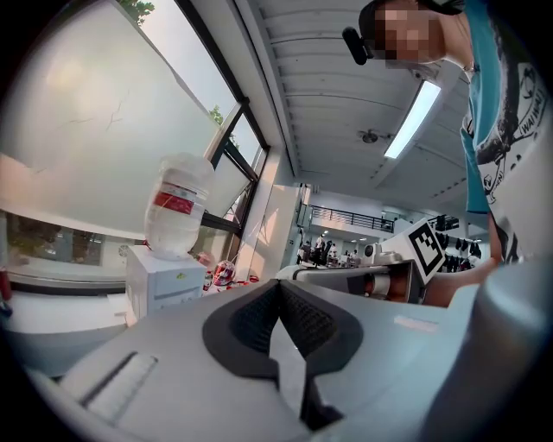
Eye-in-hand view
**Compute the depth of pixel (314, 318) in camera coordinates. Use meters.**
Approximately 0.06 m.

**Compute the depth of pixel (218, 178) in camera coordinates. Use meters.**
Approximately 1.35 m.

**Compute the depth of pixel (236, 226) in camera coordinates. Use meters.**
Approximately 1.73 m.

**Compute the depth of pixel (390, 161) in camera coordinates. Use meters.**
Approximately 1.76 m.

